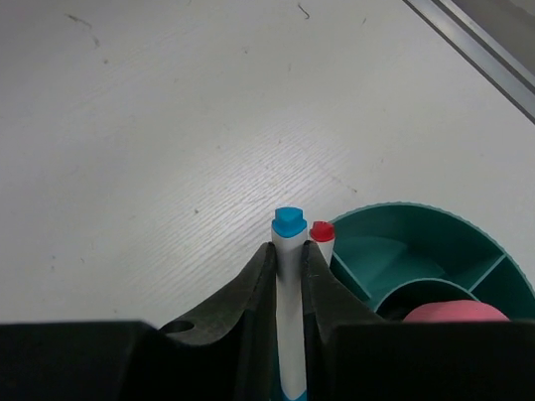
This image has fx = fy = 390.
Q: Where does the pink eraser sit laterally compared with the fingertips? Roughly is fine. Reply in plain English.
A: For the fingers to line up with the pink eraser, the hand should shift 60 mm right.
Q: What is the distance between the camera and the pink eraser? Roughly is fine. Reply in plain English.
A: Along the camera's viewing axis, the pink eraser is 141 mm out.
